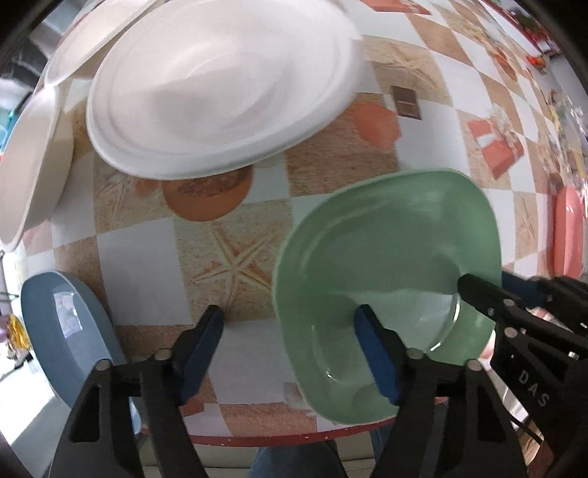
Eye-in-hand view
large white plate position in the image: (220, 92)
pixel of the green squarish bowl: (389, 265)
